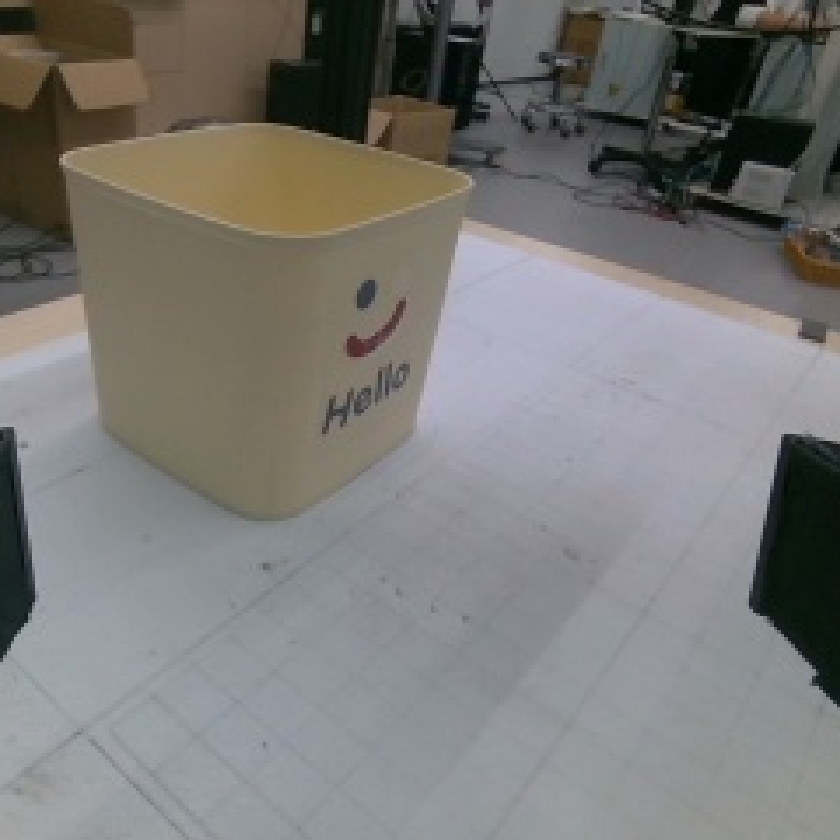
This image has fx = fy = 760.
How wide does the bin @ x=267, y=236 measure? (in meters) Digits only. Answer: 0.181
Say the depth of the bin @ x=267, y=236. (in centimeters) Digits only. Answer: 29.1
